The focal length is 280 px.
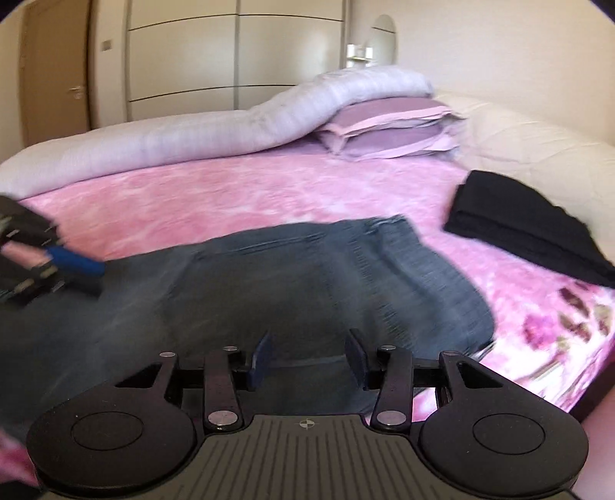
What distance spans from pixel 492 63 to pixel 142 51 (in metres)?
2.080

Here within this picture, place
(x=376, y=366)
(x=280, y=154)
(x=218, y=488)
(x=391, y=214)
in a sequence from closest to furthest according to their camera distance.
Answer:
(x=218, y=488), (x=376, y=366), (x=391, y=214), (x=280, y=154)

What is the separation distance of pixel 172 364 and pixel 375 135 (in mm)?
813

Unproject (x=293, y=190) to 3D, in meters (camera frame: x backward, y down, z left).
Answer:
(-0.568, -0.150, 0.023)

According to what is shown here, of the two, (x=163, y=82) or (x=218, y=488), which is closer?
(x=218, y=488)

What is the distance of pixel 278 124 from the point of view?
768 mm

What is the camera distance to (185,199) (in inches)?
21.02

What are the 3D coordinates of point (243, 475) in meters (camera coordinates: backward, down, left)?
(-0.040, 0.038, 0.011)

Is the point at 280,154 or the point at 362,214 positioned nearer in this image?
the point at 362,214

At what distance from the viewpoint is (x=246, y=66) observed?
63.29 inches

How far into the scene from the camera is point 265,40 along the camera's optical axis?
151.1cm

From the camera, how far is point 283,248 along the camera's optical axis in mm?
289

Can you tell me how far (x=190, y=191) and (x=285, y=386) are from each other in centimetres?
53.9

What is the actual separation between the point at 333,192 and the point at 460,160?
1.597 ft

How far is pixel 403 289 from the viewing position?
238 millimetres

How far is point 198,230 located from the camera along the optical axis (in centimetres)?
41.6

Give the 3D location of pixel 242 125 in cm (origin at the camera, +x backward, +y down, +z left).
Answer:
(-76.5, -41.5, 18.4)

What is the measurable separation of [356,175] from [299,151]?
262 millimetres

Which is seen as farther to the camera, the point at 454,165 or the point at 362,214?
the point at 454,165

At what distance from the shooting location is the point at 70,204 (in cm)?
53.5

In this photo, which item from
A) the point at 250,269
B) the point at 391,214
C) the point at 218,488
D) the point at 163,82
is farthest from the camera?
the point at 163,82

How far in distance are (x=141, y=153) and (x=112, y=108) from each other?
57.29 inches

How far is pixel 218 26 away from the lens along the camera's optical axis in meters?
1.374
